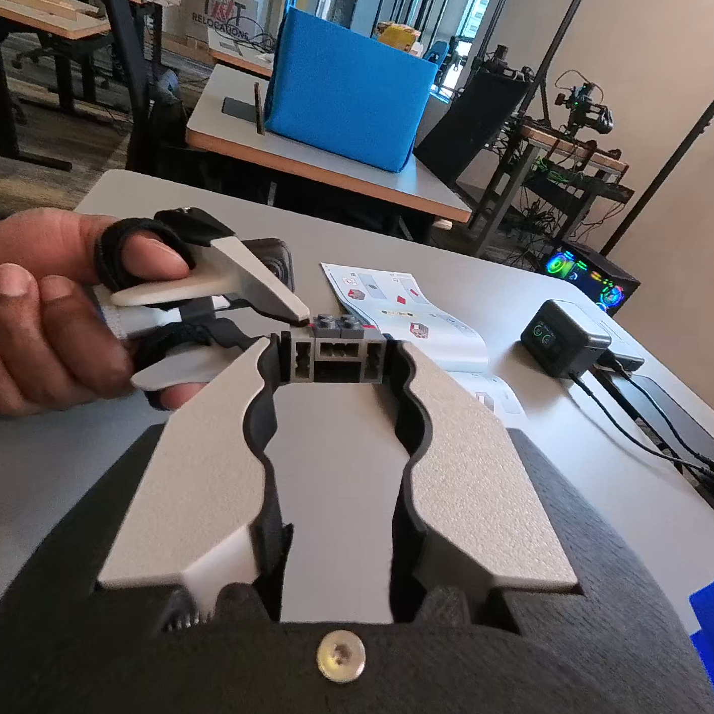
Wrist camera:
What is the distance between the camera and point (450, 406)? 10.1 centimetres
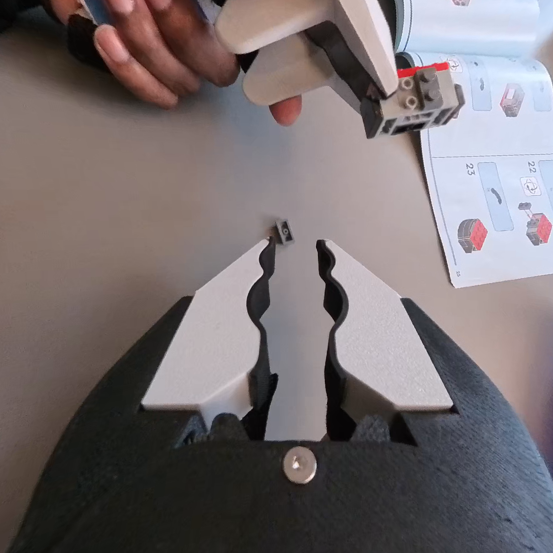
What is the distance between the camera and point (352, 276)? 10.4 centimetres
